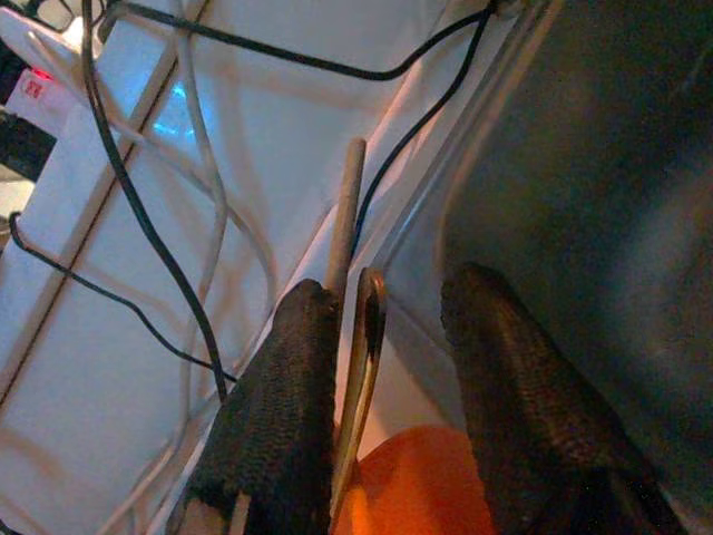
The image puts the surface at x=634, y=356 at a depth of 28 cm.
The actual distance between the surface at x=634, y=356 and the surface at x=115, y=162 is close to 35 cm.
The distance between the camera and the surface at x=225, y=132 comes out to 34 cm.
The extra depth of the surface at x=85, y=344 over the surface at x=115, y=162 is 8 cm.
From the lens, the surface at x=472, y=196 is about 30 cm away.
Comparing the surface at x=27, y=505 with the surface at x=601, y=283, the nearer to the camera is the surface at x=601, y=283.
